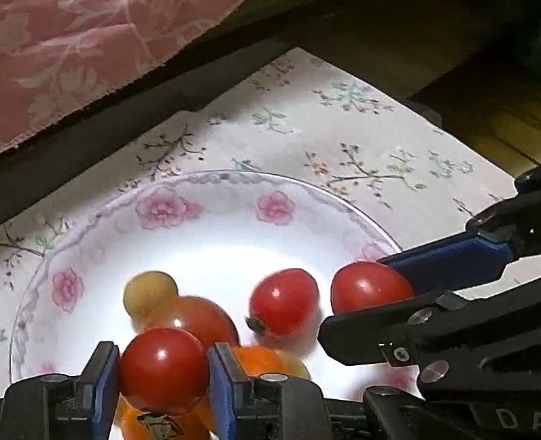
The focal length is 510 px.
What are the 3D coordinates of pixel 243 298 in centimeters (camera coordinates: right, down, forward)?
(-1.2, 3.8, 24.2)

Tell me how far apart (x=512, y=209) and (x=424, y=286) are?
0.04 m

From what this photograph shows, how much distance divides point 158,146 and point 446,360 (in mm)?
235

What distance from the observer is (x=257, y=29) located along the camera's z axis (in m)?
0.34

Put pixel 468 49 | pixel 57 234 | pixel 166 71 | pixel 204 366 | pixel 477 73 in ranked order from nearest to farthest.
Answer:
pixel 204 366 → pixel 57 234 → pixel 166 71 → pixel 468 49 → pixel 477 73

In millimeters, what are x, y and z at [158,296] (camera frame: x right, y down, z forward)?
(-48, 33, 215)

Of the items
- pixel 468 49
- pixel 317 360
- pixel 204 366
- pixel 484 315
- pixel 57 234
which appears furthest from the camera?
pixel 468 49

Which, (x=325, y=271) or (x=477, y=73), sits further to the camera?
(x=477, y=73)

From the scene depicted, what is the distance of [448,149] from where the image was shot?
12.96 inches

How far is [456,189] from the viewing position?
30.6 cm

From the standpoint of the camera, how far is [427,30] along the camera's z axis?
53.7 cm

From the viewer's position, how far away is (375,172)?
31.3cm

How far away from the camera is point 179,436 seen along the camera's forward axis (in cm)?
17.1

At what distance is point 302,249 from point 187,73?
136 mm

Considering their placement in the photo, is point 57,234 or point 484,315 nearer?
point 484,315

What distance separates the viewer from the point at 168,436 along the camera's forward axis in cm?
16.6

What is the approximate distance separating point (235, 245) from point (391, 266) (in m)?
0.10

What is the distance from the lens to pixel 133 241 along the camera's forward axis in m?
0.25

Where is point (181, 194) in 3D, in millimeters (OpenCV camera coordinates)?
(-45, -13, 258)

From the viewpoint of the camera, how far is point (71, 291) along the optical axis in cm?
22.3

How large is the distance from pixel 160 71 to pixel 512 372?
259 mm

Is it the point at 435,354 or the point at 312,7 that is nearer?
the point at 435,354

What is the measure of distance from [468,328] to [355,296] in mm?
58
